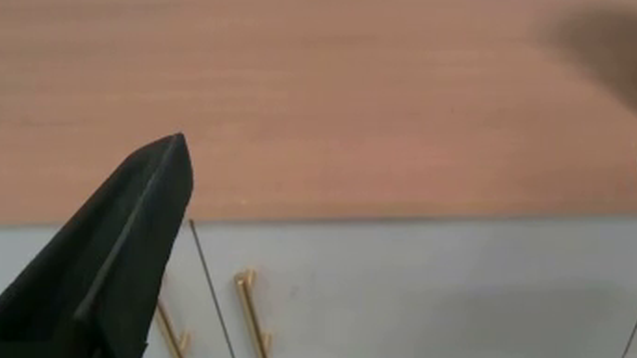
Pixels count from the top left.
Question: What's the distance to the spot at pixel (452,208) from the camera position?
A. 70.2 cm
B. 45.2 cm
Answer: B

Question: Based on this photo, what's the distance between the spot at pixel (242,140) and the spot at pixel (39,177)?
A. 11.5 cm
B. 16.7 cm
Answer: B

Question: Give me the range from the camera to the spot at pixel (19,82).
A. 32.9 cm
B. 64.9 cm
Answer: B

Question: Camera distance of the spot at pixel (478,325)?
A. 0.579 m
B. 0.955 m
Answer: A

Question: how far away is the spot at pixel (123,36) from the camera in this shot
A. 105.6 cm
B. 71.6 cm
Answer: B

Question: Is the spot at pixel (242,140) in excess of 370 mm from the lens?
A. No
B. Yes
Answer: B

